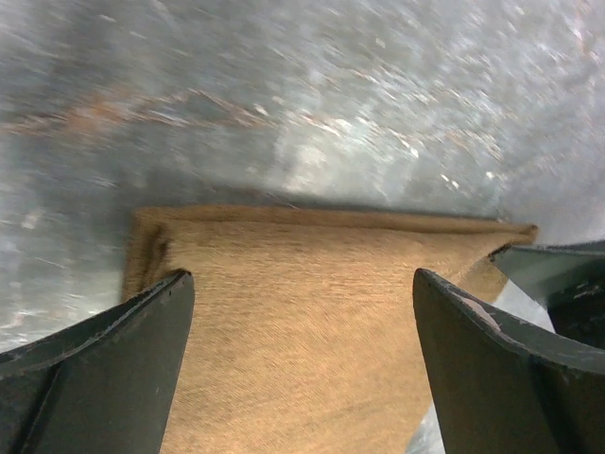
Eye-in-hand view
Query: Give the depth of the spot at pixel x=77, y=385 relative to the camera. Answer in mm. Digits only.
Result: 73
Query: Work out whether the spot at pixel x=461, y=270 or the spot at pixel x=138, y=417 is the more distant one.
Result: spot at pixel x=461, y=270
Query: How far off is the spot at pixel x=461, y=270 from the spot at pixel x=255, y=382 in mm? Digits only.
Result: 131
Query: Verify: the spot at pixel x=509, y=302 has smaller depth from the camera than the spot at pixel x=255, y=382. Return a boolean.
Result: False
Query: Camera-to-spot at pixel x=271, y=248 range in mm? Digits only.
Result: 162
